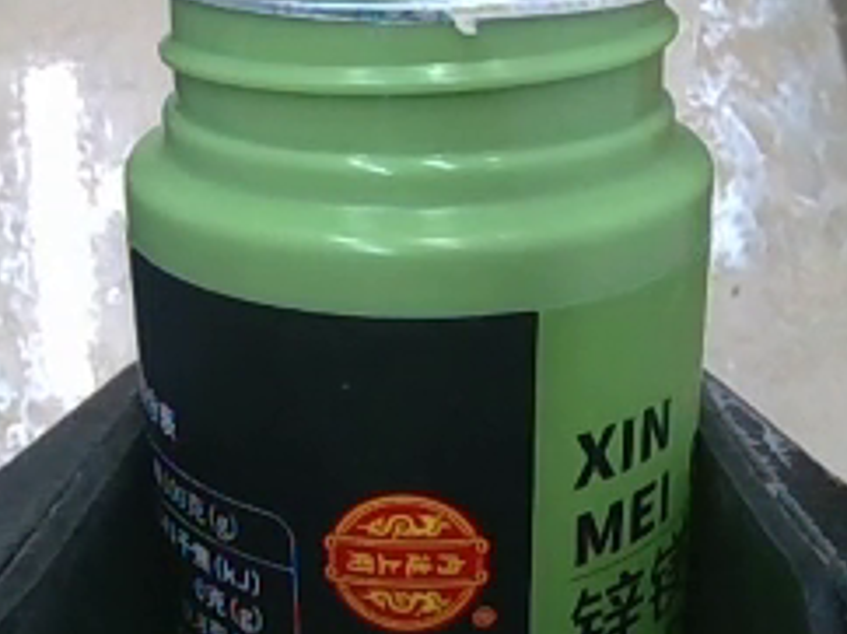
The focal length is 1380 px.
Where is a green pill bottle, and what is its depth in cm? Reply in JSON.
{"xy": [421, 530], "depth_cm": 10.1}
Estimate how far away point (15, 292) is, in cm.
37.8
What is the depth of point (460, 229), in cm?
9.4
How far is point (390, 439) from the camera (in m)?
0.098
